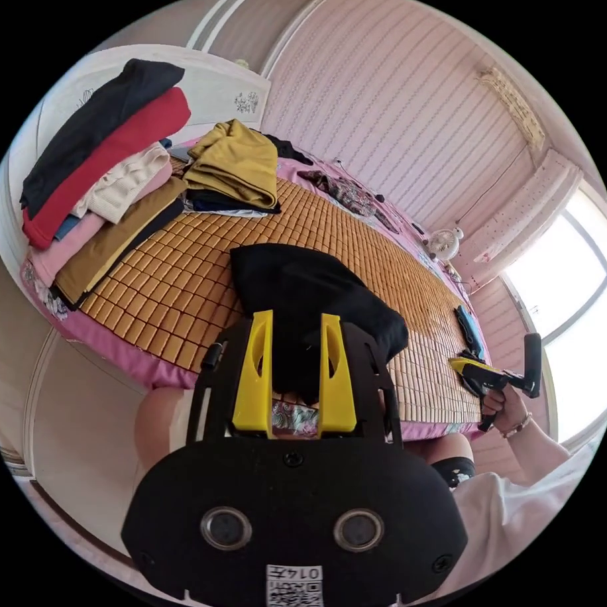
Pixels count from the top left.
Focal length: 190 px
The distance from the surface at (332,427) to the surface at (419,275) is 0.894m.
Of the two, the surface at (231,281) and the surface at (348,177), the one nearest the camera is the surface at (231,281).
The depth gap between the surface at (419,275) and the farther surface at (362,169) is 0.664m.
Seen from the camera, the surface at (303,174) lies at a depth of 0.786m.
